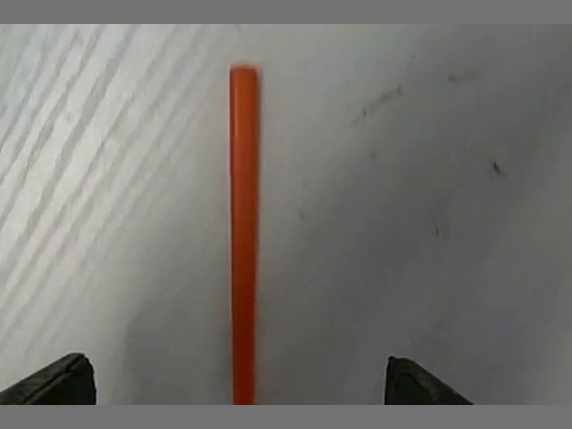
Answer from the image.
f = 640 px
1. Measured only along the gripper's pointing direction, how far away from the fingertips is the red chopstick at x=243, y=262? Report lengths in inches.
1.3 inches.
